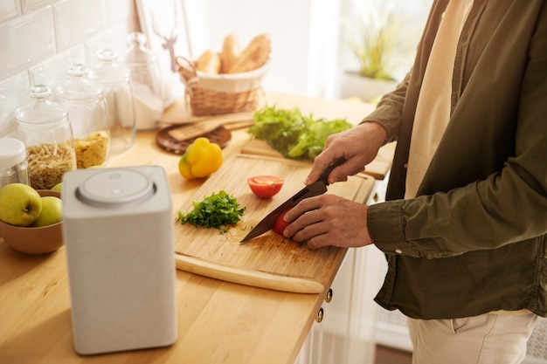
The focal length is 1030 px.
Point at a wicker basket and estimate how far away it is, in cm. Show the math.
Location: (221, 89)
Opposite edges: (184, 85), (263, 93)
Size in pixels = sqrt((263 - 184)^2 + (93 - 85)^2) = 79 px
Physical size: about 19.9 cm
Distance = focal length * physical size / size in pixels = 1030 * 19.9 / 79 = 259.5 cm
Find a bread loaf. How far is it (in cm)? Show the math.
Location: (252, 55)
Opposite edges: (234, 72), (270, 37)
Size in pixels = sqrt((270 - 234)^2 + (72 - 37)^2) = 50 px
Physical size: about 13.0 cm
Distance = focal length * physical size / size in pixels = 1030 * 13.0 / 50 = 267.8 cm
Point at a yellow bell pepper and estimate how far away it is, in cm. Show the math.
Location: (200, 159)
Opposite edges: (181, 174), (219, 146)
Size in pixels = sqrt((219 - 181)^2 + (174 - 146)^2) = 47 px
Physical size: about 10.6 cm
Distance = focal length * physical size / size in pixels = 1030 * 10.6 / 47 = 232.3 cm
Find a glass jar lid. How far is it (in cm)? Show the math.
Location: (41, 108)
Opposite edges: (17, 108), (67, 112)
Size in pixels = sqrt((67 - 17)^2 + (112 - 108)^2) = 50 px
Physical size: about 10.3 cm
Distance = focal length * physical size / size in pixels = 1030 * 10.3 / 50 = 212.2 cm
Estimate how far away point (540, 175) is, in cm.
176.7
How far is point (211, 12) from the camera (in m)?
2.98
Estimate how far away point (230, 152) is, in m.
2.46
